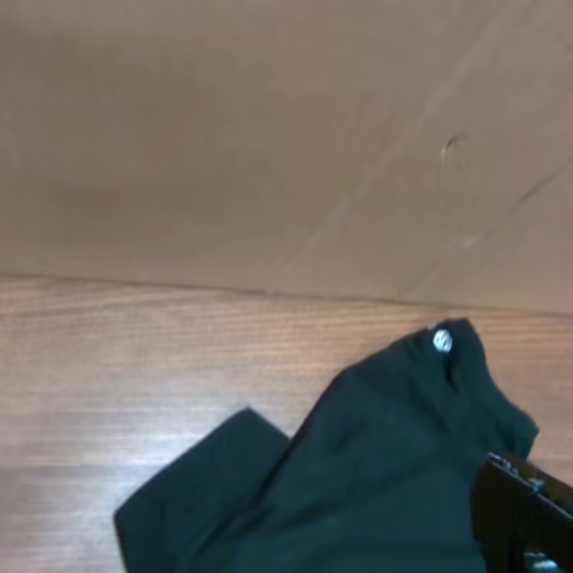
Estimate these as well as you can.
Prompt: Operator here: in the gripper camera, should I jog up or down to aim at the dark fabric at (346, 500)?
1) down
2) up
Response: 1

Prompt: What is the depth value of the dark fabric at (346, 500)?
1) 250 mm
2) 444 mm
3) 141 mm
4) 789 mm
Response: 2

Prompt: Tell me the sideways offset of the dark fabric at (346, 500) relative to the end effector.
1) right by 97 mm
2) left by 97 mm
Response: 1

